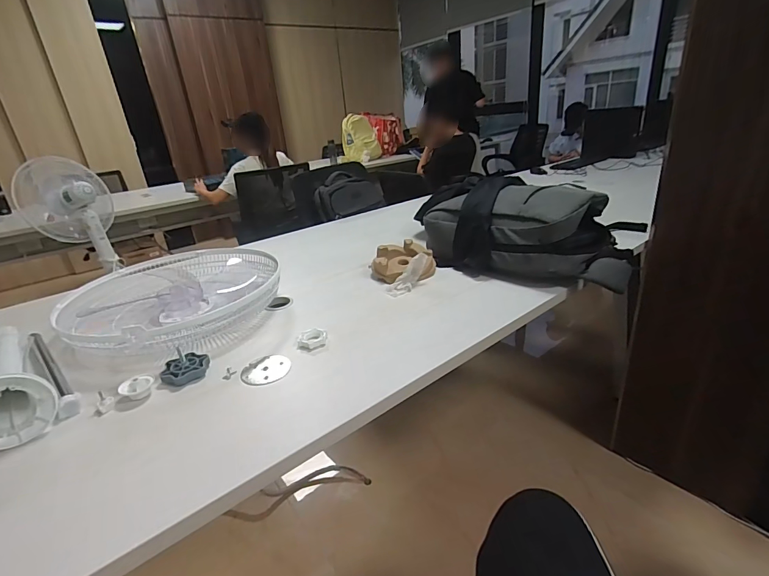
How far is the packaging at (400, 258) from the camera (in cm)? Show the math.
Opposite edges: (370, 266), (434, 259)
Physical size: about 16.5 cm
Size in pixels = sqrt((434 - 370)^2 + (266 - 259)^2) = 64 px
Focal length: about 400 px
Distance = focal length * physical size / size in pixels = 400 * 16.5 / 64 = 103.1 cm
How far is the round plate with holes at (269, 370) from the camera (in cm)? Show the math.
Opposite edges: (241, 380), (290, 361)
Physical size: about 9.2 cm
Size in pixels = sqrt((290 - 241)^2 + (380 - 361)^2) = 53 px
Distance = focal length * physical size / size in pixels = 400 * 9.2 / 53 = 69.4 cm
